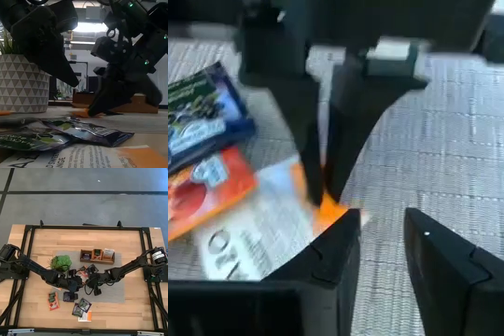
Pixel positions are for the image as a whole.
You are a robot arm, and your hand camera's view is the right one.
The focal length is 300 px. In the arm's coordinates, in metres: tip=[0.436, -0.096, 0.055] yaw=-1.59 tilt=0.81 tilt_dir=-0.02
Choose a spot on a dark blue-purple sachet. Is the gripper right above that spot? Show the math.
Dark blue-purple sachet: pixel (191, 117)
Where the gripper would land: (372, 253)
Offset right in the picture ≈ -0.110 m
Offset up in the picture ≈ 0.079 m
Picture right, in the arm's axes = (cos(yaw), sin(yaw)) = (cos(-1.59), sin(-1.59)) = (-0.019, -1.000)
Picture up, in the arm's axes = (-sin(yaw), cos(yaw)) = (1.000, -0.019)
Move = offset right * picture right + offset up * picture up = -0.110 * (-0.019, -1.000) + 0.079 * (1.000, -0.019) = (0.081, 0.108) m
Goal = tip + move = (0.436, -0.096) + (0.081, 0.108) = (0.517, 0.012) m
Length of the move = sqrt(0.081^2 + 0.108^2) = 0.135 m
Lined up (within 0.02 m)? 0.135 >= 0.02, so no
